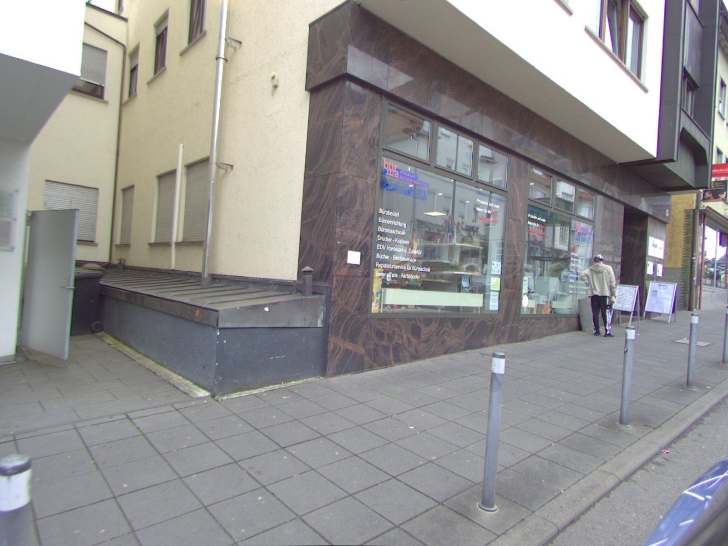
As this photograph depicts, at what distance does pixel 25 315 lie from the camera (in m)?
5.91

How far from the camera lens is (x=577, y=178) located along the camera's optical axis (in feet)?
32.7

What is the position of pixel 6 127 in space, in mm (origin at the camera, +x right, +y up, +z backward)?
(-4326, 1691, -5173)

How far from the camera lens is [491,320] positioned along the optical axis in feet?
25.8

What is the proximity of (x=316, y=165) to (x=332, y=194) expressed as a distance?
53 centimetres

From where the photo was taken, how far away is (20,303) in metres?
5.93

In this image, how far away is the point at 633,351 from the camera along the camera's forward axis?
26.8 ft

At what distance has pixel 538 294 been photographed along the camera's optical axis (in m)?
10.5

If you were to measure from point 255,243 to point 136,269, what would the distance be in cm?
592

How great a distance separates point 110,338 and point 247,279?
248 cm

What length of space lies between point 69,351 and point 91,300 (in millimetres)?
1614

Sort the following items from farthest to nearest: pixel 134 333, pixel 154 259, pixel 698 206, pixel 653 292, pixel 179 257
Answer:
pixel 698 206, pixel 653 292, pixel 154 259, pixel 179 257, pixel 134 333

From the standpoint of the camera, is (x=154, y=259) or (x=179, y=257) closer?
(x=179, y=257)

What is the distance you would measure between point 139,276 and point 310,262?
5.58m

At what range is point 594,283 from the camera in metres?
9.99

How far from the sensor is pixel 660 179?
13.2 m

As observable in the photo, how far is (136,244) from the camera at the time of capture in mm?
11098

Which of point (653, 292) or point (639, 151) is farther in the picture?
point (653, 292)

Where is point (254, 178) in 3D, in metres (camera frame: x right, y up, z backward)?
(-1.72, 1.42, -6.93)

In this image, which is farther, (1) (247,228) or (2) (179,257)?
(2) (179,257)

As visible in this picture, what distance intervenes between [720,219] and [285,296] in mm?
20779

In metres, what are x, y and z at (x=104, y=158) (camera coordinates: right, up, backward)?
(-7.59, 3.22, -12.67)

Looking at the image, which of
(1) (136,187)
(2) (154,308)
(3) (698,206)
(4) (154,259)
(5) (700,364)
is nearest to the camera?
(2) (154,308)
